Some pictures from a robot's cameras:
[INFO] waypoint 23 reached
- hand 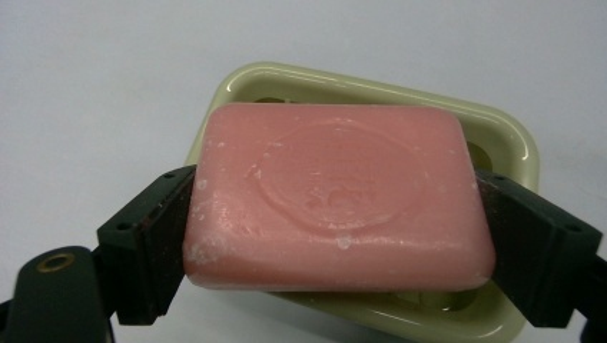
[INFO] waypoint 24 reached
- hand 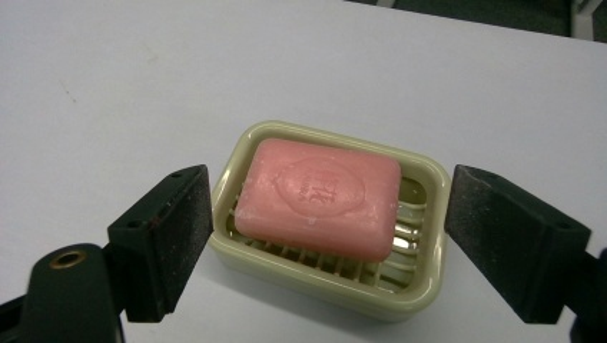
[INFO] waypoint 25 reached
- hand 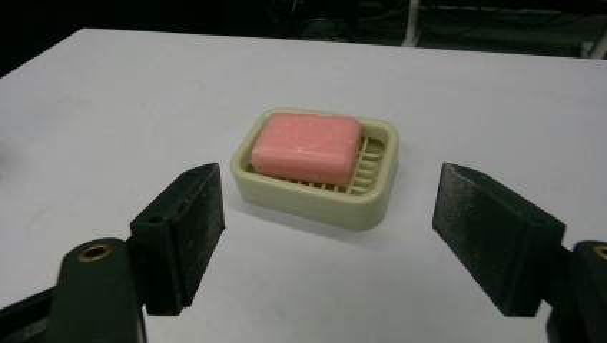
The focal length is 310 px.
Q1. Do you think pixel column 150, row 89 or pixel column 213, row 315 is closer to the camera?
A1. Pixel column 213, row 315, by the look of it.

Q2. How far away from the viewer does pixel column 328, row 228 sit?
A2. It's roughly 9.1 inches from the lens.

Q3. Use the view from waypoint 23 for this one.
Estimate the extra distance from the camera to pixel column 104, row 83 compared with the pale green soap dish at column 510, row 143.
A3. About 2.3 inches.

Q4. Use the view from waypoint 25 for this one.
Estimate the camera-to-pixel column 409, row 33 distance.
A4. 56.2 inches, roughly.

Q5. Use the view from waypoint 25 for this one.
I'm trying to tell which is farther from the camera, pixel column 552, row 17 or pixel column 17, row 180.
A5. Pixel column 552, row 17 is deeper.

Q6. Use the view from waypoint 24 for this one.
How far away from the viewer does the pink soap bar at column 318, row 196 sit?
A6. About 5.9 inches from the camera.

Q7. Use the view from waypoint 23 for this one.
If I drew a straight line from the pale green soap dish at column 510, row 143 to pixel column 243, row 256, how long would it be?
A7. Estimated: 4.0 inches.

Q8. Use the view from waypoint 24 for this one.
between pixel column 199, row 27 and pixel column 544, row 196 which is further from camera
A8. The farther one is pixel column 199, row 27.

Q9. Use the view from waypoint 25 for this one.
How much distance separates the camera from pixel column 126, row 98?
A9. About 15.5 inches from the camera.

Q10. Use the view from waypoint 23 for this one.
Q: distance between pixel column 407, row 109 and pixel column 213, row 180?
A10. I get 2.3 inches.

